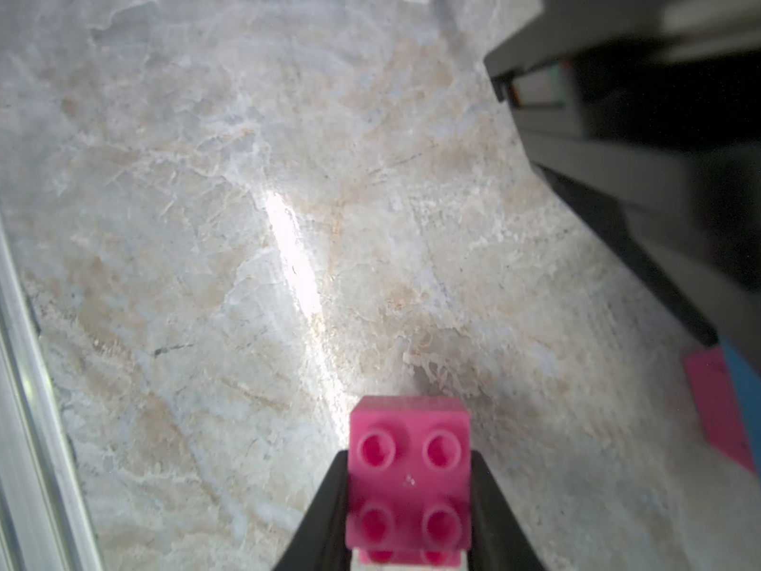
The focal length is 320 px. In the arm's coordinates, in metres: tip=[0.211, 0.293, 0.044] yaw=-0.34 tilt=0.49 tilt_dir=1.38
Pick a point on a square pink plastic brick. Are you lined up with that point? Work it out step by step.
Square pink plastic brick: at (409, 453)
Going straight down, the gripper lands at: (420, 468)
Error right in the picture: about -0.002 m
Error up in the picture: about 0.009 m
Picture right, in the arm's axes = (cos(yaw), sin(yaw)) = (cos(-0.34), sin(-0.34)) = (0.943, -0.333)
Picture up, in the arm's axes = (-sin(yaw), cos(yaw)) = (0.333, 0.943)
Move = error right * picture right + error up * picture up = -0.002 * (0.943, -0.333) + 0.009 * (0.333, 0.943) = (0.001, 0.009) m
Goal = tip + move = (0.211, 0.293) + (0.001, 0.009) = (0.212, 0.302) m
Distance to move = sqrt(0.001^2 + 0.009^2) = 0.009 m
Lined up (within 0.02 m)? 0.009 < 0.02, so yes
